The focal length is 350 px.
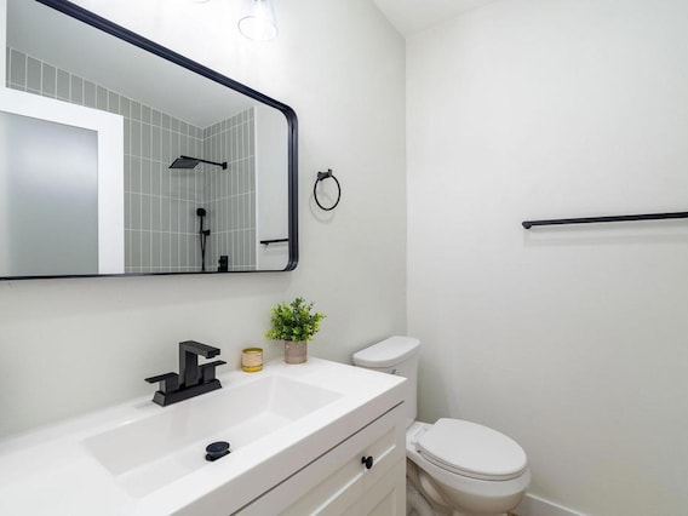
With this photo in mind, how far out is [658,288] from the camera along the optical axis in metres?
1.39

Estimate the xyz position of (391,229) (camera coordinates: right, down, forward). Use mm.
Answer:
(256, -153, 1890)

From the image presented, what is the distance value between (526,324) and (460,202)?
26.6 inches

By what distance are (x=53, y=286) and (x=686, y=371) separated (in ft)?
6.66

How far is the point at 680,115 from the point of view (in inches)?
53.2

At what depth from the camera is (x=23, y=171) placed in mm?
713

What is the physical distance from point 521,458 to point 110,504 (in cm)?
133

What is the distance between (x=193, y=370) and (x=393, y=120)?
158 cm

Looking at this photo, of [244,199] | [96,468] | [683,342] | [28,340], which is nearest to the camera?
[96,468]

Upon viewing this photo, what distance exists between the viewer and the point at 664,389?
1372 millimetres

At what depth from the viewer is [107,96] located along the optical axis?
84cm

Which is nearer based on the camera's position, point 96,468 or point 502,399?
point 96,468

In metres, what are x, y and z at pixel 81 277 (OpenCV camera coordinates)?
(-0.57, 0.04, 0.77)

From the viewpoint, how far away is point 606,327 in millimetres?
1484

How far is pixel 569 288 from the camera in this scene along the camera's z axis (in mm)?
1563

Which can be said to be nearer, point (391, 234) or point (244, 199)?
point (244, 199)

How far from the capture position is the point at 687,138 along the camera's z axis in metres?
1.34

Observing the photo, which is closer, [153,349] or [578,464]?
[153,349]

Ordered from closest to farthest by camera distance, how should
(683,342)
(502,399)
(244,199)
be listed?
(244,199) → (683,342) → (502,399)

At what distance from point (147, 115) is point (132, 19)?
221 mm

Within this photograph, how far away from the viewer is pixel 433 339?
6.33 feet

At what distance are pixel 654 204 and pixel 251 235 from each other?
1562 mm

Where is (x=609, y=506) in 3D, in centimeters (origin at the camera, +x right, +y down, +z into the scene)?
(111, 104, 147)
